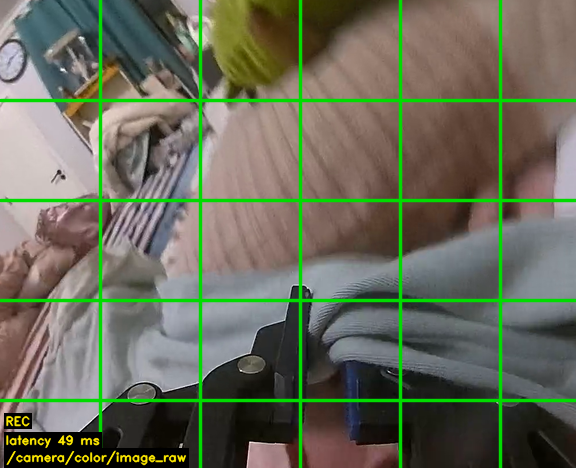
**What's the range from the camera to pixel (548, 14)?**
It's roughly 5 inches from the lens.

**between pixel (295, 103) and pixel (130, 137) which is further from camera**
My answer is pixel (130, 137).

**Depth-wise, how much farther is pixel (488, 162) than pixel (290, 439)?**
4 inches behind.

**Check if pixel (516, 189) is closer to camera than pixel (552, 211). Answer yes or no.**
No.

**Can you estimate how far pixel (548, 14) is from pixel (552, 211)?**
Approximately 5 inches.

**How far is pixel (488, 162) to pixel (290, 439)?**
The distance is about 7 inches.

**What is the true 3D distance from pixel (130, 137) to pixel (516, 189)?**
Approximately 79 inches.

